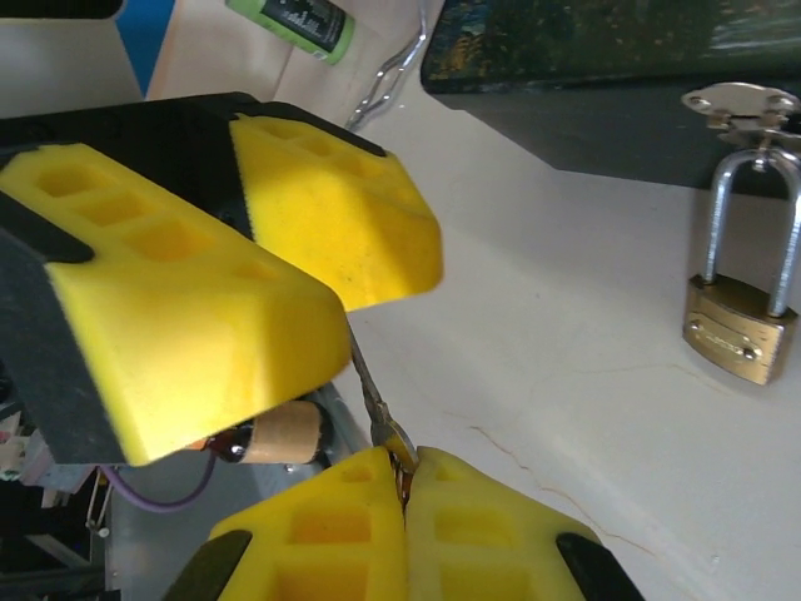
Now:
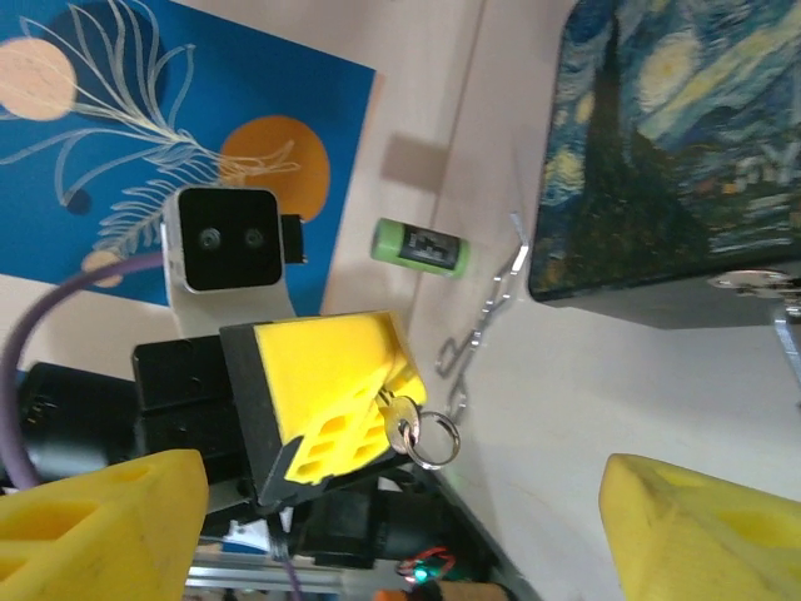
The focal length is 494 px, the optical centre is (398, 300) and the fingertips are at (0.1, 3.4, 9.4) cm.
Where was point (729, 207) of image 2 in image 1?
out of view
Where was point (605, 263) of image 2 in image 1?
[539, 49]
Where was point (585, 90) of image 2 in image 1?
out of view
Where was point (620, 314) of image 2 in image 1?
[518, 137]
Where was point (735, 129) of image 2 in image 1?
out of view
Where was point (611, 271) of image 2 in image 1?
[546, 61]
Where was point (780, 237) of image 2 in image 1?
out of view
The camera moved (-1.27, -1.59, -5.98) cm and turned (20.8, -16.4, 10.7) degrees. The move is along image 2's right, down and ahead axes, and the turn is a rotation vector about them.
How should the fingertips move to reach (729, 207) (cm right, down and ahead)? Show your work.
Match in image 1: out of view, so can't triangulate
Estimated depth ≈ 15.6 cm
Right of the camera ≈ 10.6 cm
Down from the camera ≈ -3.0 cm
Offset = (right, down, depth) - fingertips = (10.6, -3.0, 15.6) - (0.1, 3.4, 9.4) = (10.5, -6.4, 6.2) cm
Between the fingers? no
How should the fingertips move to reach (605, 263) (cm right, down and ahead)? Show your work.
Match in image 1: (539, 49)
Lens distortion: small
With the camera's turn undone = (539, 49) rotated by (-20.8, 16.4, -10.7) degrees = (647, 198)
Shift in y = 198 - 263 = -65 px
Pixels from centre = 198 - 300 = -102 px
Depth = (focal length * move down - pixels from centre * move ahead) / shift = (494 * (-1.59) - (-102) * (-5.98)) / (-65) = (-785.46 - 609.96) / (-65) = -1395.42 / (-65) = 21.5 cm
Right of the camera = (x - centre x) * depth / focal length = (605 - 398) * 21.5 / 494 = 9.0 cm
Down from the camera = (y - centre y) * depth / focal length = (263 - 300) * 21.5 / 494 = -1.6 cm
Offset = (right, down, depth) - fingertips = (9.0, -1.6, 21.5) - (0.1, 3.4, 9.4) = (8.9, -5.0, 12.1) cm
Between the fingers? no
